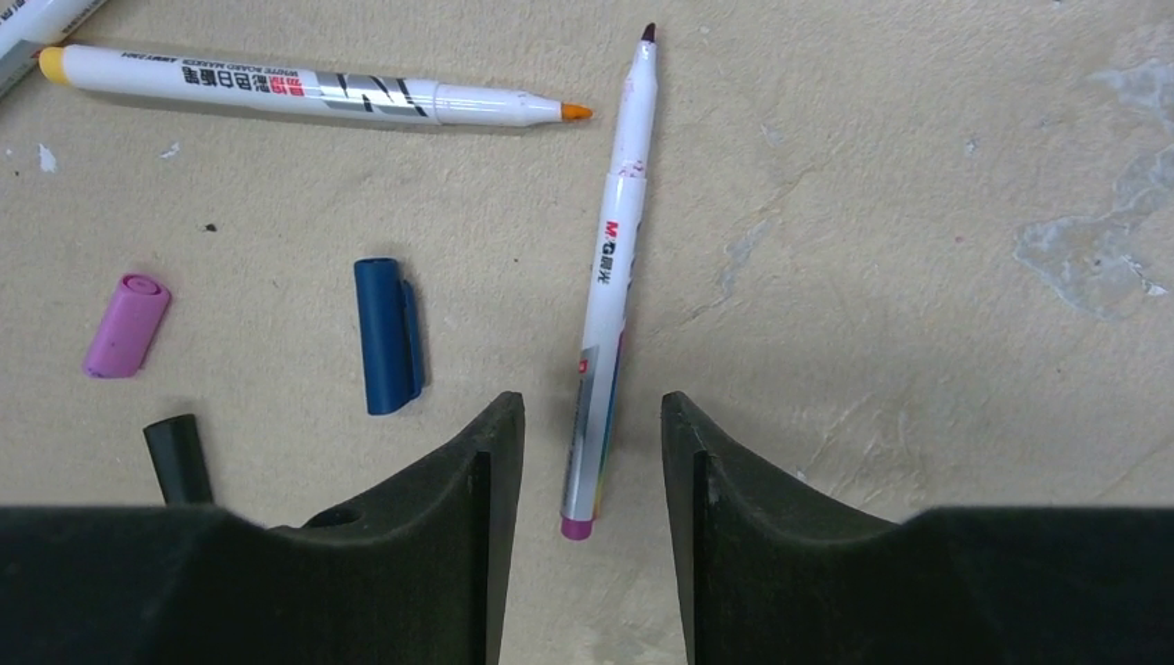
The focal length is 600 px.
Can you estimate how wide the white pen at column 270, row 89 actually is? Tell me briefly.

Best guess: 1.0 centimeters.

Can you estimate how wide the dark blue pen cap at column 389, row 322 actually is? Tell me briefly.

Best guess: 1.4 centimeters.

Say which is physically larger, the white pen at column 270, row 89 or the dark blue pen cap at column 389, row 322. Tell me briefly.

That would be the white pen.

Measure the stubby pink cap at column 140, row 298 for me, longest side. Tell me briefly.

Maybe 3.1 centimeters.

